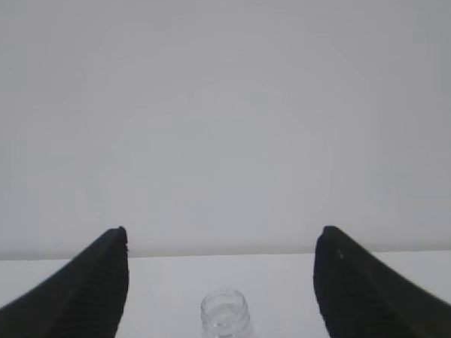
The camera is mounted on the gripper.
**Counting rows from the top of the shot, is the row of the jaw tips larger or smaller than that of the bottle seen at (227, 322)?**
smaller

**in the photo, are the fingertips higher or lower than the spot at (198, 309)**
higher

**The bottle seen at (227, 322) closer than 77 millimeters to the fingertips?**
no

